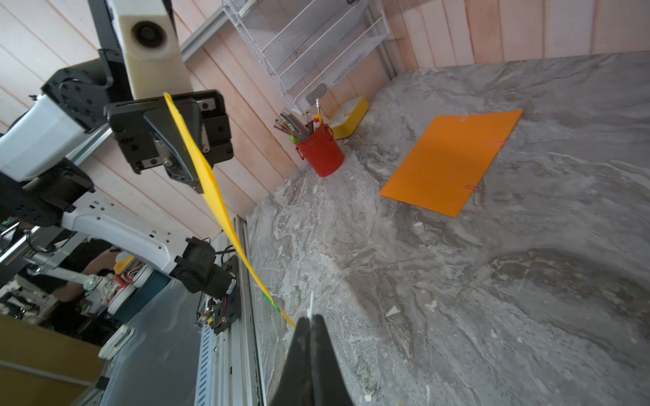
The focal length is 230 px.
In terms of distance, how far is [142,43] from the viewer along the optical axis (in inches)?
6.79

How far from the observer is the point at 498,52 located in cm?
48.0

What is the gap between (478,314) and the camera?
24.4cm

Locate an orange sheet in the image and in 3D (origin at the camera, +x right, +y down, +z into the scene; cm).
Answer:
(449, 162), at (24.1, -6.1, 39.6)

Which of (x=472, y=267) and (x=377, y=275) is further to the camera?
(x=377, y=275)

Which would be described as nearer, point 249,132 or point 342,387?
point 342,387

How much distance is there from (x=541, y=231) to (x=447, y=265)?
0.338ft

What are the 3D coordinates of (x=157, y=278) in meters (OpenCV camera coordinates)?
(-0.540, 0.256, 0.795)

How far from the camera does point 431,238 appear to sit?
330 mm

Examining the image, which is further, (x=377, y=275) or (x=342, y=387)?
(x=377, y=275)

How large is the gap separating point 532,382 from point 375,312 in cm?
15.6

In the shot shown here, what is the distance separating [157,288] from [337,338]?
75.4 centimetres

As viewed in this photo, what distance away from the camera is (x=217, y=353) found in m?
0.456

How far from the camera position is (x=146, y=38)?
17.1cm

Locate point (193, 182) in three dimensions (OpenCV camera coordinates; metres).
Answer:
(-0.092, -0.013, 0.176)

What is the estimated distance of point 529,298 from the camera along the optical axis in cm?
22.8

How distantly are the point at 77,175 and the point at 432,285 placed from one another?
1.963 ft

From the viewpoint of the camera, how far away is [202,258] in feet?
1.586
